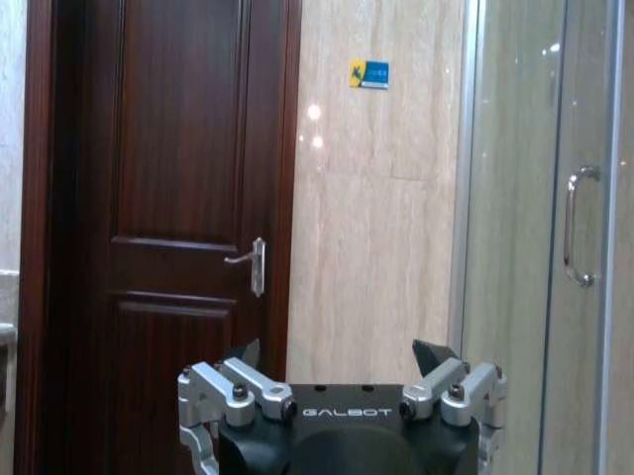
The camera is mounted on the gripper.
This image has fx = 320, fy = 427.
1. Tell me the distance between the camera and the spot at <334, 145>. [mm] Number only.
1024
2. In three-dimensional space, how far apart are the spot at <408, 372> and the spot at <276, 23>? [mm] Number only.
991
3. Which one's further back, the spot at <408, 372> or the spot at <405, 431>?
spot at <408, 372>
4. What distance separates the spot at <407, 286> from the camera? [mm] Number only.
1024
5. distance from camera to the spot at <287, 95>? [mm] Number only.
1005
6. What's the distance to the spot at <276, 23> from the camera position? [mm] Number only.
1119
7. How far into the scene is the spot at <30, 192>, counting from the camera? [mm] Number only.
987
